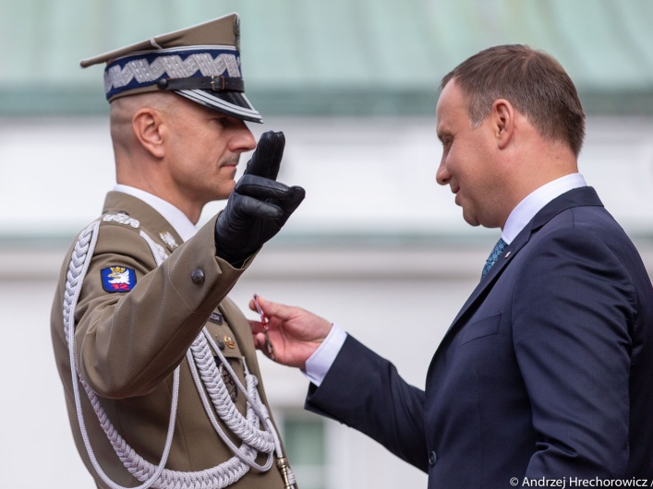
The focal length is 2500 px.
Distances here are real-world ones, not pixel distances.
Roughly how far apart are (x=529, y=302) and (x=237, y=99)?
5.77 ft

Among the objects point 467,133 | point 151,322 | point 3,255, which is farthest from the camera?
point 3,255

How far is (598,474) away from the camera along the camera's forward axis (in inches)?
207

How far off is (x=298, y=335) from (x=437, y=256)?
8.69 meters

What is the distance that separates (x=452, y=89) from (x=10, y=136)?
1037cm

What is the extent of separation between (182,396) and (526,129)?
1.09 m

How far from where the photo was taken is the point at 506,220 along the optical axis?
249 inches

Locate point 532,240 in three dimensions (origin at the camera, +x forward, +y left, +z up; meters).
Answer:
(5.93, -0.49, 0.01)

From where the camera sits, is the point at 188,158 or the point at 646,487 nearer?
the point at 646,487

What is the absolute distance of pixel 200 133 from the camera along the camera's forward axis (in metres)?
7.03

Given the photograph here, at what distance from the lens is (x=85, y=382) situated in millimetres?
5932

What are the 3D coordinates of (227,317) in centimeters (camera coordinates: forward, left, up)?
(703, 28, -21)

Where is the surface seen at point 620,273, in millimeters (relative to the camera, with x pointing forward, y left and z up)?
(5603, -657, -65)

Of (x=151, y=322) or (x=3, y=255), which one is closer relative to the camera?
(x=151, y=322)

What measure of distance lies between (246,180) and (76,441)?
1662 mm

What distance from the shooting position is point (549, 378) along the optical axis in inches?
213

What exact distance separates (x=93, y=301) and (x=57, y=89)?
36.9ft

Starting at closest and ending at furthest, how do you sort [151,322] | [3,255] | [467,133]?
1. [151,322]
2. [467,133]
3. [3,255]

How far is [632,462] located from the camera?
5.71 metres

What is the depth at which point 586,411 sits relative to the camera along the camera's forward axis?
5298 millimetres

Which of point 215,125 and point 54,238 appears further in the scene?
point 54,238

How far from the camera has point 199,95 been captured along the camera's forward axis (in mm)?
6995

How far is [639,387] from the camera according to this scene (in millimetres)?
5740
